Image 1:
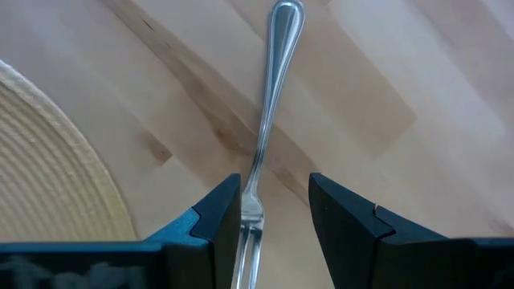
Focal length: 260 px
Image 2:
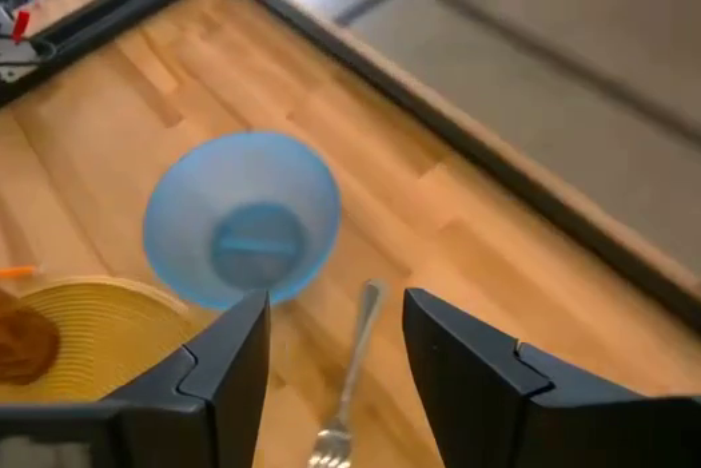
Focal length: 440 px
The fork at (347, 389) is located 268 mm from the end effector's fingertips.
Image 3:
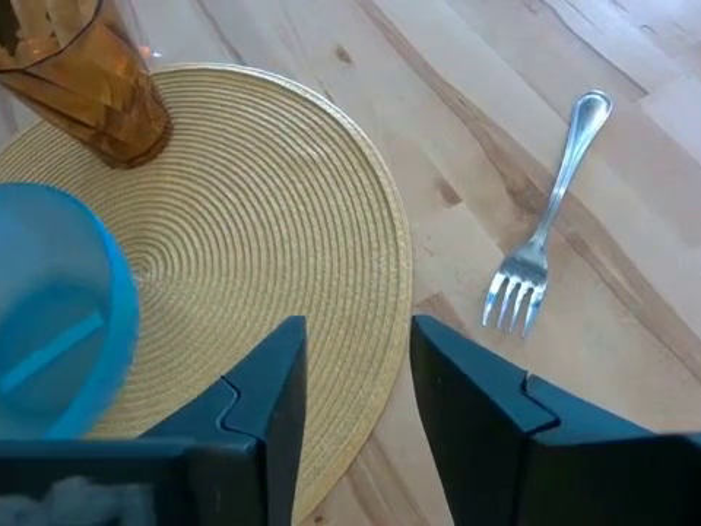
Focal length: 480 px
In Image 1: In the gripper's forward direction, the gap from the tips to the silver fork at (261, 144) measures 57 mm.
